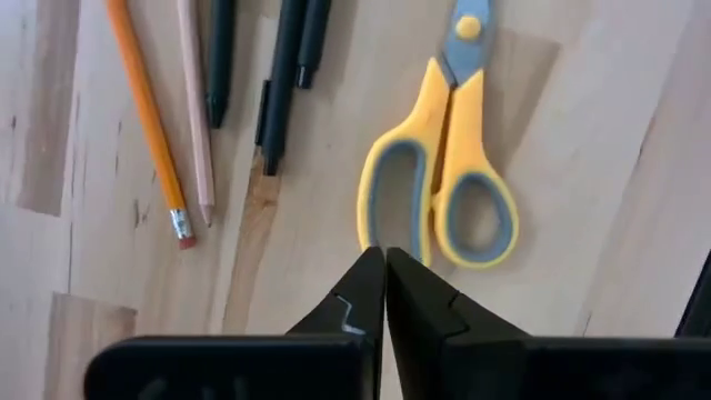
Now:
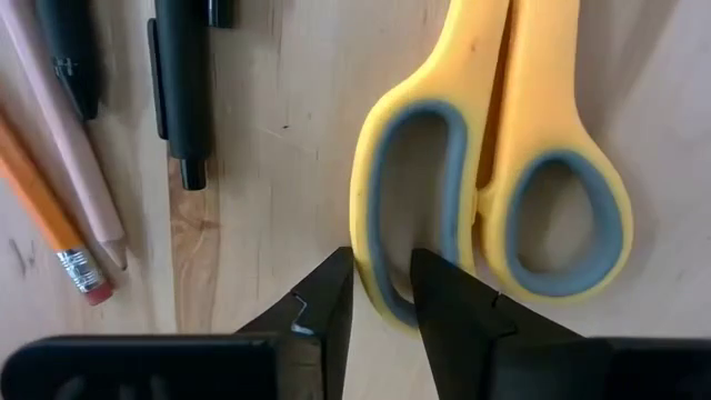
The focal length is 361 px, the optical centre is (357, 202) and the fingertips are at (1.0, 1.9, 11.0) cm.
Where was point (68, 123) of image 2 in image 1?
[202, 129]
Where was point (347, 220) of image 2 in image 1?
[355, 208]
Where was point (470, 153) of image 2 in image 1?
[428, 172]
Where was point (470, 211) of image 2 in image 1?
[427, 206]
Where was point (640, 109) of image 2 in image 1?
[521, 155]
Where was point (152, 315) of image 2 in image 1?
[217, 263]
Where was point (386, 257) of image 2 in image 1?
[375, 235]
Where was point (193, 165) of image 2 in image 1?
[273, 160]
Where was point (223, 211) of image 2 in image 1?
[280, 195]
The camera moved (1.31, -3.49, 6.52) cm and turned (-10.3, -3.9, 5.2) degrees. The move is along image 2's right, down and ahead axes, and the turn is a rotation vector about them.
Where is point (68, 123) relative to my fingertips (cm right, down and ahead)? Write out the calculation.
Match in image 1: (202, 129)
Lens distortion: small
With the camera's turn undone = (202, 129) rotated by (10.3, 3.9, -5.2) degrees = (214, 75)
Parallax in x = 214 - 68 = 146 px
Pixels from centre = 214 - 357 = -143 px
Depth = (focal length × move right - pixels from centre × move ahead) / parallax = (361 × 1.31 - (-143) × 6.52) / 146 = (472.91 - (-932.36)) / 146 = 1405.27 / 146 = 9.6 cm
Right of the camera = (x - centre x) × depth / focal length = (68 - 357) × 9.6 / 361 = -7.7 cm
Down from the camera = (y - centre y) × depth / focal length = (123 - 202) × 9.6 / 361 = -2.1 cm
Offset = (right, down, depth) - fingertips = (-7.7, -2.1, 9.6) - (1.0, 1.9, 11.0) = (-8.7, -4.0, -1.4) cm
Between the fingers? no
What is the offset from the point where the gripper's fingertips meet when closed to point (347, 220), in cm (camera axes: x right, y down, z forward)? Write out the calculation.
Match in image 1: (355, 208)
Lens distortion: small
With the camera's turn undone = (355, 208) rotated by (10.3, 3.9, -5.2) degrees = (377, 142)
Parallax in y = 142 - 220 = -78 px
Pixels from centre = 142 - 202 = -60 px
Depth = (focal length × move down - pixels from centre × move ahead) / parallax = (361 × (-3.49) - (-60) × 6.52) / (-78) = (-1259.89 - (-391.2)) / (-78) = -868.69 / (-78) = 11.1 cm
Right of the camera = (x - centre x) × depth / focal length = (347 - 357) × 11.1 / 361 = -0.3 cm
Down from the camera = (y - centre y) × depth / focal length = (220 - 202) × 11.1 / 361 = 0.6 cm
Offset = (right, down, depth) - fingertips = (-0.3, 0.6, 11.1) - (1.0, 1.9, 11.0) = (-1.3, -1.3, 0.1) cm
Between the fingers? maybe
